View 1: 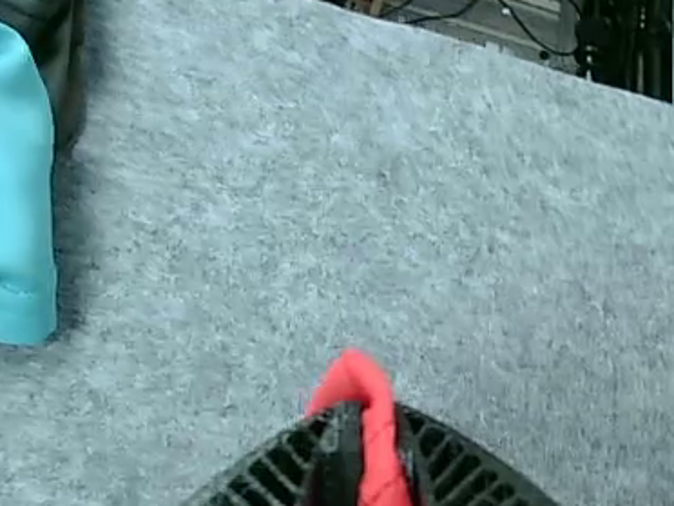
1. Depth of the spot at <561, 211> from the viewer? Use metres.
0.303 metres.
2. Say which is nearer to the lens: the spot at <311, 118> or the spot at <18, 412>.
The spot at <18, 412>.
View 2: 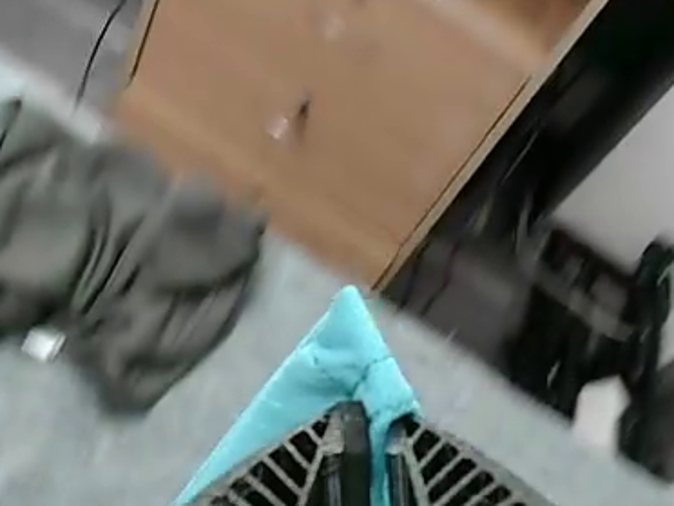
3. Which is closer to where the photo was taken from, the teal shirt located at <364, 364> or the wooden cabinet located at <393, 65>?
The teal shirt.
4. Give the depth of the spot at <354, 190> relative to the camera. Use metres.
1.235 metres.
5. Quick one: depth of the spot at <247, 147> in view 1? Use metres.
0.290 metres.
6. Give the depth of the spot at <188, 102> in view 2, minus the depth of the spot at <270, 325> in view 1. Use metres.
0.972 metres.
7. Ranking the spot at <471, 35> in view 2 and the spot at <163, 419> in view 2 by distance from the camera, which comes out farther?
The spot at <471, 35> in view 2.
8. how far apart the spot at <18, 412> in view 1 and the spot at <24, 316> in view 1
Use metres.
0.028 metres.
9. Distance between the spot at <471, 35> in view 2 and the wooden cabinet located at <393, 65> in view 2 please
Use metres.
0.115 metres.
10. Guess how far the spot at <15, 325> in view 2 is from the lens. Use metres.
0.464 metres.
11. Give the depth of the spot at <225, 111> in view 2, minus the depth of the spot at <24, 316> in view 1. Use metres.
0.986 metres.
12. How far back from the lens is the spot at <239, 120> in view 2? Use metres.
1.230 metres.
